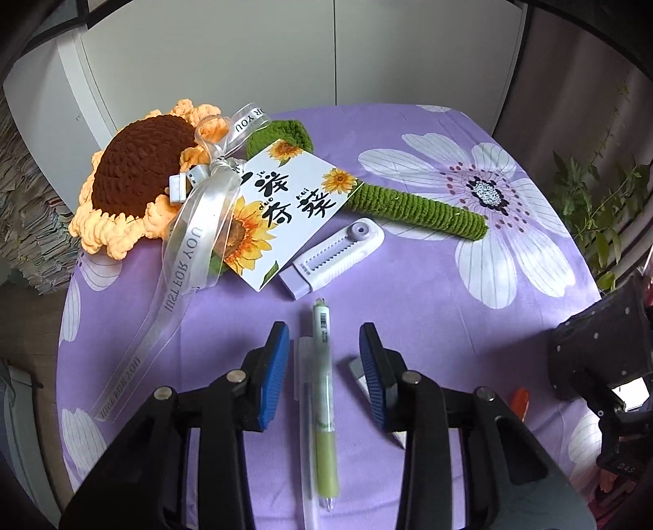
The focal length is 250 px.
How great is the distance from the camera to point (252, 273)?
0.483 feet

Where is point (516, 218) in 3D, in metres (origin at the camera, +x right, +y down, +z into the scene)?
(0.193, -0.049, 0.200)

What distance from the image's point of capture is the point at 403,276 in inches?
6.72

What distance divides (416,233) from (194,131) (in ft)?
0.760

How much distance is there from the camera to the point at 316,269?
0.521ft

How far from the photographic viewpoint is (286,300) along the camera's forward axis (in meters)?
0.163

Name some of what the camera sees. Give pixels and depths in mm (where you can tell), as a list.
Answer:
- crocheted sunflower [135, 178]: 156 mm
- green pen [324, 392]: 123 mm
- sunflower card [282, 207]: 168 mm
- clear pen [307, 407]
- white eraser [359, 374]
- counter [428, 309]: 157 mm

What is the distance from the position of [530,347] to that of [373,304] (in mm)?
132

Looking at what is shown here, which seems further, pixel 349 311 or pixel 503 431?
pixel 349 311

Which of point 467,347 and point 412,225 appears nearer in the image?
point 467,347

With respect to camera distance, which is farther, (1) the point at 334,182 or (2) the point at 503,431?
(1) the point at 334,182

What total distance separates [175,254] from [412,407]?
0.145 meters

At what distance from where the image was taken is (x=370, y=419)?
0.403ft

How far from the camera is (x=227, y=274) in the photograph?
0.173 metres

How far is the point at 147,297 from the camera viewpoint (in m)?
0.165

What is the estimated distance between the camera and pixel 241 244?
6.10 inches

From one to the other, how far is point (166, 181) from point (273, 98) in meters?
0.400

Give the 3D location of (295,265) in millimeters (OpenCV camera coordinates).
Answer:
(-21, -1, 161)
